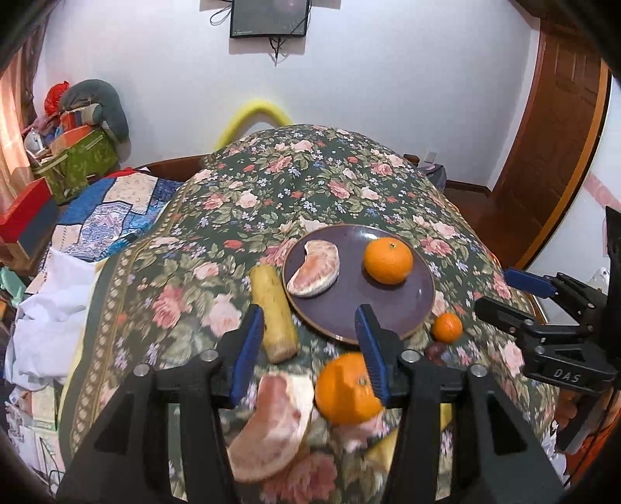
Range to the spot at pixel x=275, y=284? 0.246m from the camera.
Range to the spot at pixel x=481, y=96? 1.193m from the camera.
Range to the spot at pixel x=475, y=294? 0.307m from the camera.
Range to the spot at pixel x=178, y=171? 0.768m from the camera.
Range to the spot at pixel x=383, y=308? 0.272m from the camera.
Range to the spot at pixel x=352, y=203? 0.458m from the camera.
